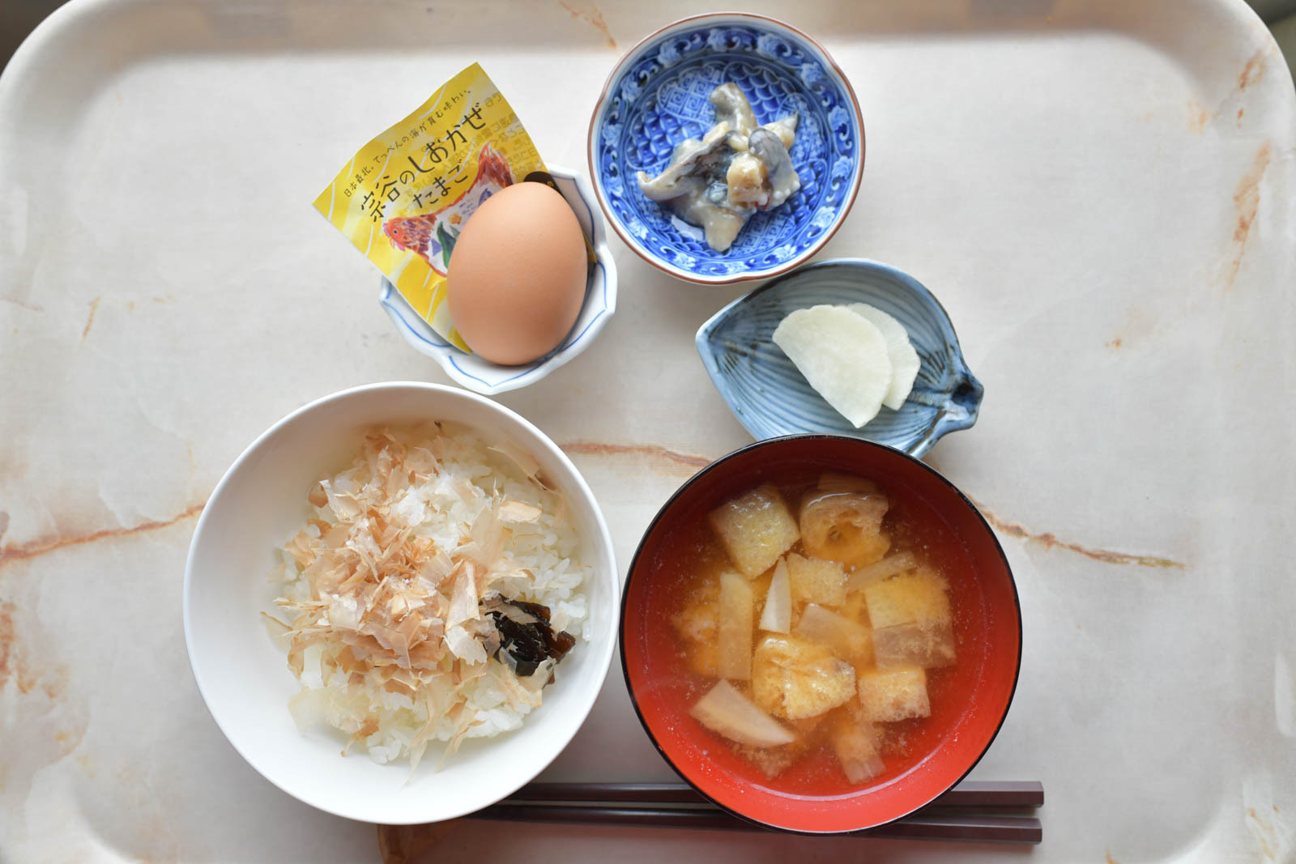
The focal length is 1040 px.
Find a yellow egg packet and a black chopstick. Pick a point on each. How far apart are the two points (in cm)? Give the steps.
Yellow egg packet: at (429, 188), depth: about 33.8 cm
Black chopstick: at (731, 823), depth: about 33.2 cm
Offset in the image plane: about 22.6 cm
Depth offset = 33.8 - 33.2 = 0.6 cm
Total distance = sqrt(offset in the image plane^2 + depth offset^2) = sqrt(22.6^2 + 0.6^2) = 22.6 cm
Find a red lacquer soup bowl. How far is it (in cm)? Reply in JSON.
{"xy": [948, 688], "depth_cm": 32.0}
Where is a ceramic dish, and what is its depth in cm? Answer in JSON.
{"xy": [262, 663], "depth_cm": 32.1}
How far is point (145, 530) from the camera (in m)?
0.354
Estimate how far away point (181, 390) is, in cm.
35.9
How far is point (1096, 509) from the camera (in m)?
0.351
